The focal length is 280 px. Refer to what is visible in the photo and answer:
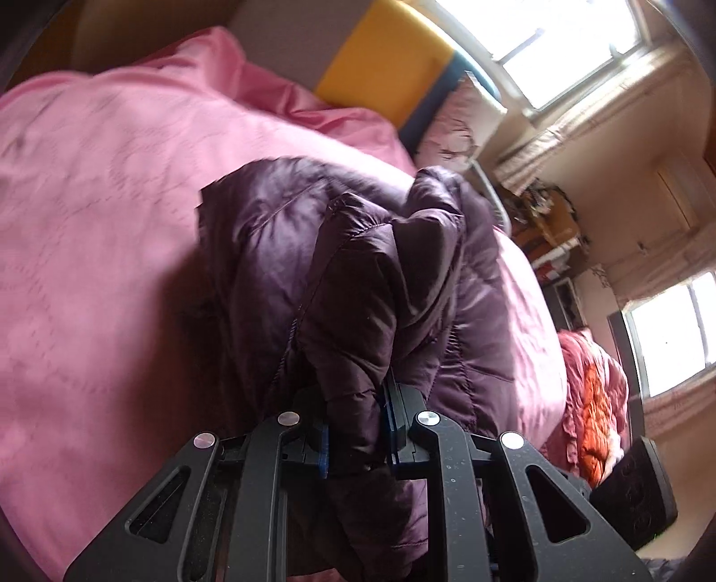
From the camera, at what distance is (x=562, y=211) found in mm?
1817

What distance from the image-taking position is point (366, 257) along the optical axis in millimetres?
90

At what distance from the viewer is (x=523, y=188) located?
4.957ft

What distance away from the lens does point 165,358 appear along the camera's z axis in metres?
0.147

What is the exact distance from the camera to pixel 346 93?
29.69 inches

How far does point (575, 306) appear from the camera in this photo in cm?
226.9

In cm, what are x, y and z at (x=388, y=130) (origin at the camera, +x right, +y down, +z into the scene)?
(10.6, -59.1, 83.3)

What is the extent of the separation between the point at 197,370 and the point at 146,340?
0.042 m

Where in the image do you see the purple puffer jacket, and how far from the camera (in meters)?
(358, 287), 0.091 meters

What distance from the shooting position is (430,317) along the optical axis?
0.105 m

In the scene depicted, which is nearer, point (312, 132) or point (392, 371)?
point (392, 371)

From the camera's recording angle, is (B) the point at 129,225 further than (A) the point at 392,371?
Yes

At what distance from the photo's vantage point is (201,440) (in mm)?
63

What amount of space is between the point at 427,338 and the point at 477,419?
2.24 inches

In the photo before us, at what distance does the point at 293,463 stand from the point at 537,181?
2429 millimetres

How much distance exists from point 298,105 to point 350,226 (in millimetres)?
825

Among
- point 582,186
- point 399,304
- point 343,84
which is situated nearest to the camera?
point 399,304

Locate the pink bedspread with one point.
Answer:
[103, 233]

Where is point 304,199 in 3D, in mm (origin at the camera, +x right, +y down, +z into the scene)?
(-33, -61, 158)
